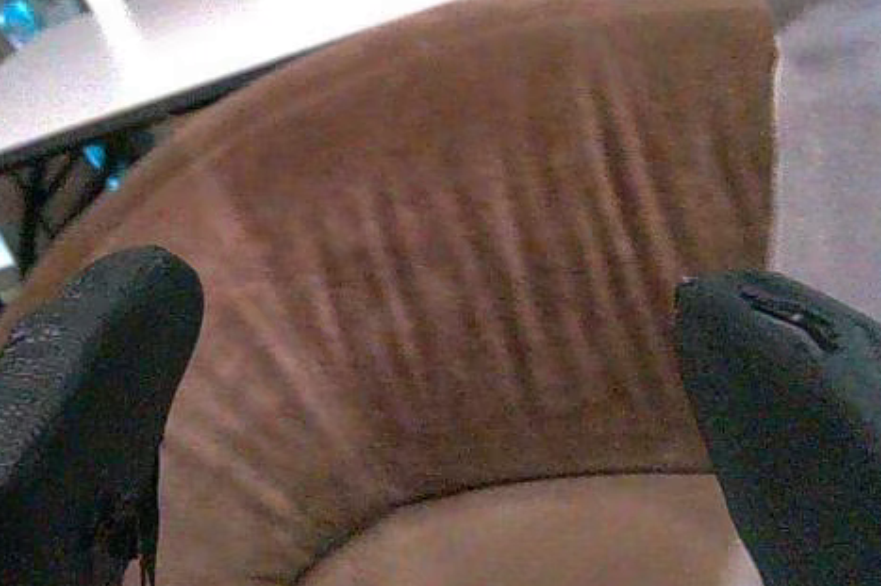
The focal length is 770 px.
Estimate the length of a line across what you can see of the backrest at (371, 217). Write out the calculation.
Actual span ≈ 38.3 cm
Opposite edges: (305, 59), (484, 483)
Span in pixels = √((484 − 305)² + (483 − 59)²) = 460 px
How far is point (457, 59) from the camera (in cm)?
58.5
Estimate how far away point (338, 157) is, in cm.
59.6
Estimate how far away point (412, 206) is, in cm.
58.5
